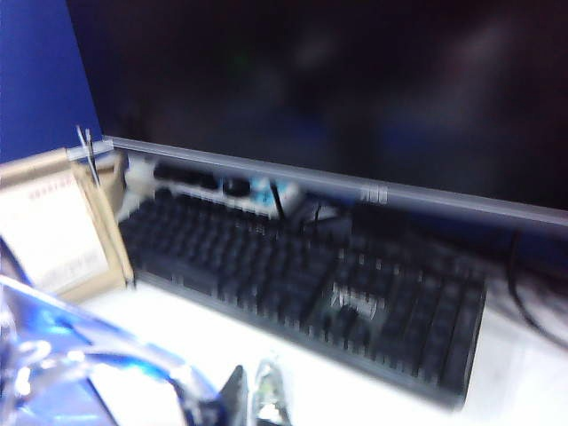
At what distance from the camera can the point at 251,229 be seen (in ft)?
1.56

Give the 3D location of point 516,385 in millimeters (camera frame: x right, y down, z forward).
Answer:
(202, 154, 359)

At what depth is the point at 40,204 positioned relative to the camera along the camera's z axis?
40.4 cm

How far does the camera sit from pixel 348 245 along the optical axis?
43.9 centimetres

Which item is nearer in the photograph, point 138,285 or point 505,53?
point 505,53

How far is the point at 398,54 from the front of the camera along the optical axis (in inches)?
11.96

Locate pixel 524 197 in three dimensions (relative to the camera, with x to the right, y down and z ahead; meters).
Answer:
(0.188, -0.011, 0.323)

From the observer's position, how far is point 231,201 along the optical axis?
0.55 m

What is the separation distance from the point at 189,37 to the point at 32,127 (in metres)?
0.40

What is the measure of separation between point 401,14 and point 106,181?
18.10 inches

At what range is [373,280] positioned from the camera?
400 millimetres

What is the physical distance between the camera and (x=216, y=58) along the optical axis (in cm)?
35.9

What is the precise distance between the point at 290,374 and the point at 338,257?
12.7cm

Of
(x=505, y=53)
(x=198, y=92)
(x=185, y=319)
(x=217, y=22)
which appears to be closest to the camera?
(x=505, y=53)

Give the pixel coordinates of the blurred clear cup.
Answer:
(81,374)

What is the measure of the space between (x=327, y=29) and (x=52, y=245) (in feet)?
1.11

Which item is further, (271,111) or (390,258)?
(390,258)

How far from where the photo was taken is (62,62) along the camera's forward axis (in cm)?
62.0
